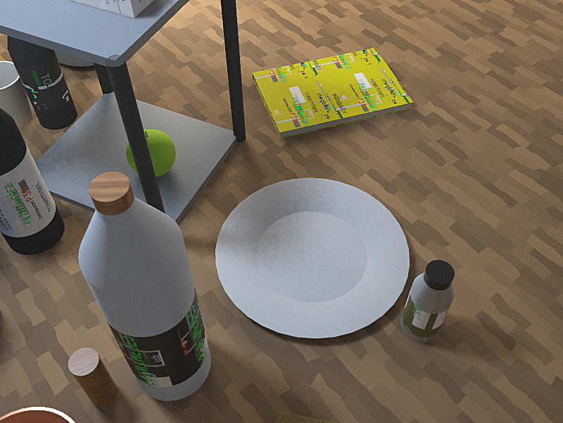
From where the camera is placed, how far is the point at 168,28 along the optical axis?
109.0cm

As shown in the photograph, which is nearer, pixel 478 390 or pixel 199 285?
pixel 478 390

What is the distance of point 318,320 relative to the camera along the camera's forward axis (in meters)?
0.690

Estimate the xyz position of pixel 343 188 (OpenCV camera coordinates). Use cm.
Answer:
(8.8, -3.2, 81.8)

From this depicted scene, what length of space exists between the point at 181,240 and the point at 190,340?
5.07 inches

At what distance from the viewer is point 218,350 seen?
26.71 inches

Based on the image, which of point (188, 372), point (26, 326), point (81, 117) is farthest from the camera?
point (81, 117)

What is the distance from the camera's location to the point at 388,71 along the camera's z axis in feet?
3.227

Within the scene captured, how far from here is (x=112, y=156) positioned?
86.3 cm

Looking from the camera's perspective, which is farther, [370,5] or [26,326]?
[370,5]

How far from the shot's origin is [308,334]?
26.59 inches

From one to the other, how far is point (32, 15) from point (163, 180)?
0.972 ft

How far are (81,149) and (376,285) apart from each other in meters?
0.486

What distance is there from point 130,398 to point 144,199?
11.08 inches

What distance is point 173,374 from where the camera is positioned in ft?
1.942

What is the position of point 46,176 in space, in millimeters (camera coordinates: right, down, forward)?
(-342, -51, 839)

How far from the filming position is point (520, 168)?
85.9 centimetres
